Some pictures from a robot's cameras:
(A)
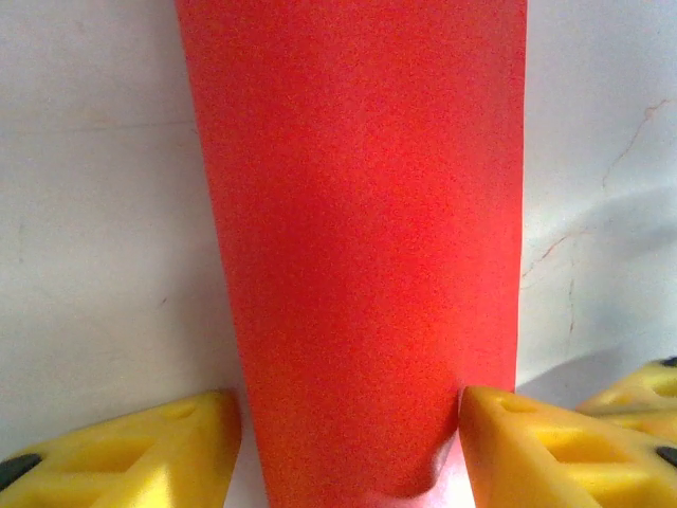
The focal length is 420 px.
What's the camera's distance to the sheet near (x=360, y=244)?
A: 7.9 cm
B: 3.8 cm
A
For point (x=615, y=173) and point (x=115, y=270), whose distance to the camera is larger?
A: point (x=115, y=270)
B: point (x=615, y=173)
B
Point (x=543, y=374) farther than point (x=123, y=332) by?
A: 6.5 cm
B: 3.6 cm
A
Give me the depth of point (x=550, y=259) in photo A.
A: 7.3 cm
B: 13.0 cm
B
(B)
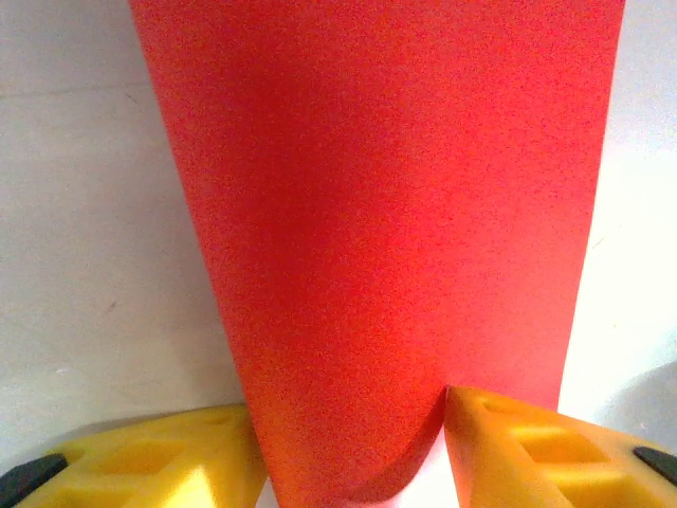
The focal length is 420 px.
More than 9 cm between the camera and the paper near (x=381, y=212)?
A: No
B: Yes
A
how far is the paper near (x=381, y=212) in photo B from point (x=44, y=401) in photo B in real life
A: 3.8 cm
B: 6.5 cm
B
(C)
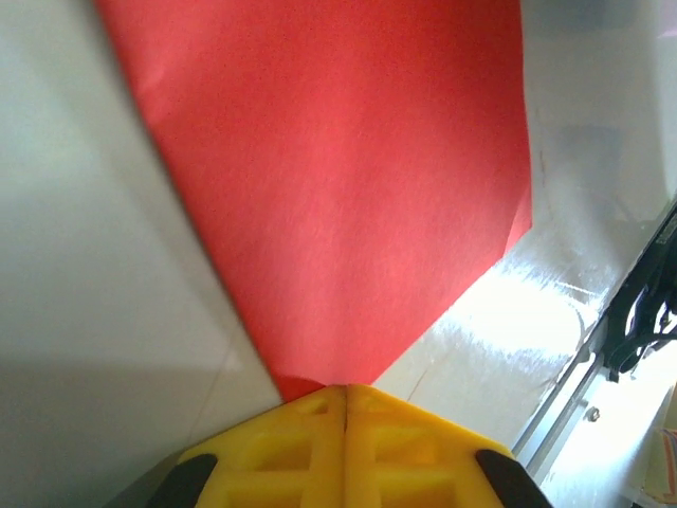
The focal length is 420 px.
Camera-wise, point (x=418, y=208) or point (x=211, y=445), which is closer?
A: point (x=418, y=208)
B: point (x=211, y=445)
B
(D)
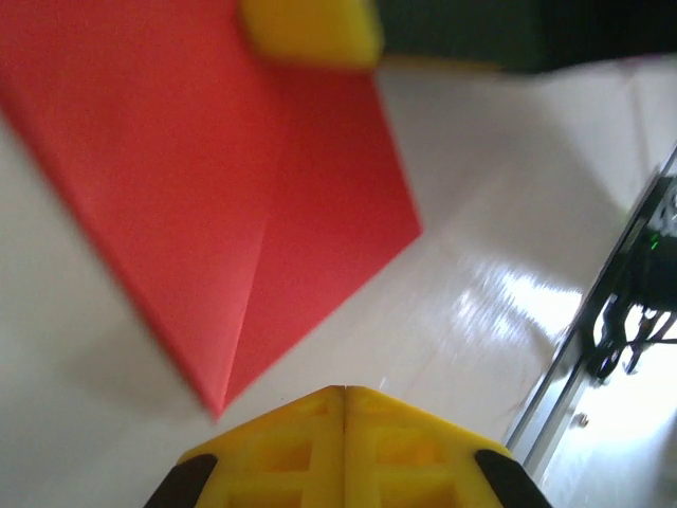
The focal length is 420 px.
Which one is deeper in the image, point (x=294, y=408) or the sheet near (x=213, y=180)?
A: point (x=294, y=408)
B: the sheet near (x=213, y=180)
B
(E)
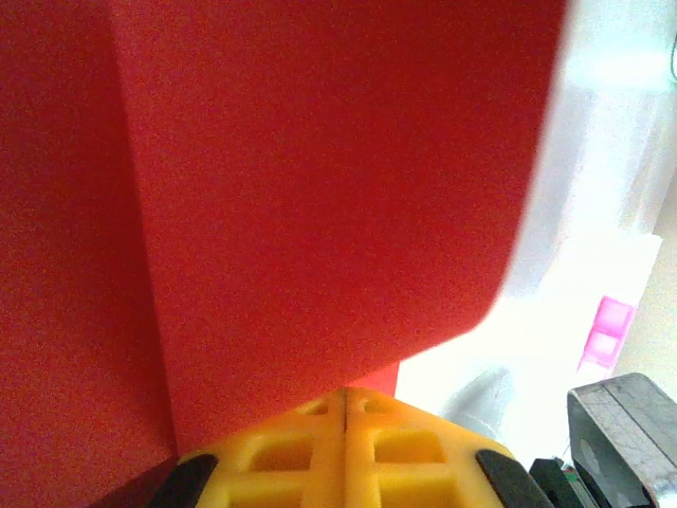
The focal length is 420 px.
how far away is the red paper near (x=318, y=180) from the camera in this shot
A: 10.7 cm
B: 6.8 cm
B
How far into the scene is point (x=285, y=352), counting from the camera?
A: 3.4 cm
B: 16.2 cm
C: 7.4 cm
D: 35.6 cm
C
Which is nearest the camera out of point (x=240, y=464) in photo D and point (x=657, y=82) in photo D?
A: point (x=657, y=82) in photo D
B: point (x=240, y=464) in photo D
B
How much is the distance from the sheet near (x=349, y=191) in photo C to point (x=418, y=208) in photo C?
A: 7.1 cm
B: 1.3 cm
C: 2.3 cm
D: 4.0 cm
C
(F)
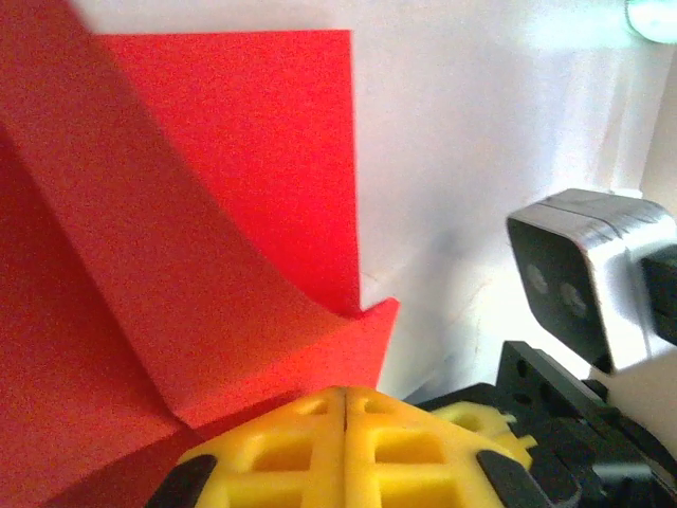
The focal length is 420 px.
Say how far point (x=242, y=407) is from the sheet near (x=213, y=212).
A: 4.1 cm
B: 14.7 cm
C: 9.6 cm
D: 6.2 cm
A
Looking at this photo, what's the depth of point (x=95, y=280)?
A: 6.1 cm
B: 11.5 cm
A
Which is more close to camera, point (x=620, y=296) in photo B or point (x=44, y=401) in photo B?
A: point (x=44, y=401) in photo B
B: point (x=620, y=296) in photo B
A
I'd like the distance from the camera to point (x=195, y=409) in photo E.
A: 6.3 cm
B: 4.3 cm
A
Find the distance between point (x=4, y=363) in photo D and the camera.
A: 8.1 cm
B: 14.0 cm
A
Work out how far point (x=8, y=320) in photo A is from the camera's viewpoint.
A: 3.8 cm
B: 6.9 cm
B
